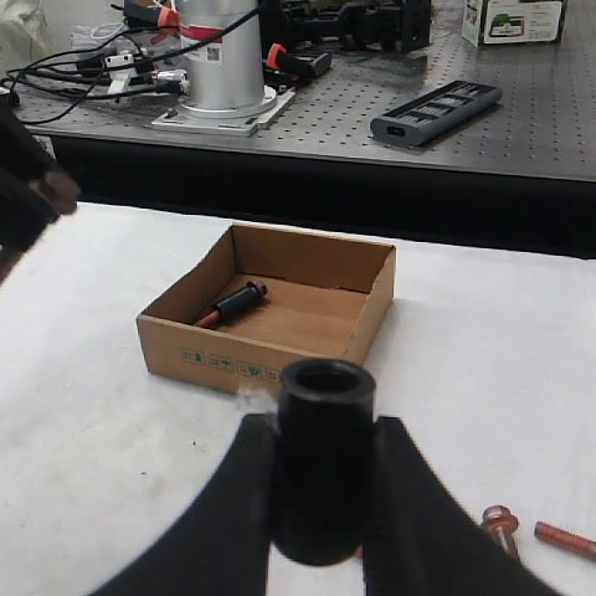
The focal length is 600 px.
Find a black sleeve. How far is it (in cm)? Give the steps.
Pixel: (324, 410)
Opposite edges: (316, 566), (331, 359)
Span in the image = √((331 − 316)² + (566 − 359)²) = 208 px
Physical span ≈ 3.6 cm
Distance = focal length × physical span / span in the image = 600 × 3.6 / 208 = 10.4 cm
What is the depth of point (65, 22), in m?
3.276
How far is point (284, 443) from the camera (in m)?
0.102
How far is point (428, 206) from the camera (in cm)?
63.3
